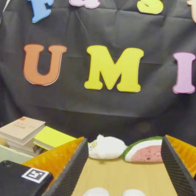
Q: Looking at this photo, what's the depth of the table at pixel (113, 178)?
Options: 538 mm | 852 mm
A: 538 mm
Q: From this vantage point, how far off is the point at (38, 5)?
Options: 168 mm | 293 mm | 511 mm | 893 mm
A: 893 mm
Q: how far away is the point at (44, 40) from the camera in this shot
Options: 2032 mm | 9708 mm | 929 mm | 4441 mm
A: 929 mm
Q: If you stretched a string from the point at (132, 150) straight to the table at pixel (113, 178), how long would it be?
Options: 187 mm | 407 mm
A: 187 mm
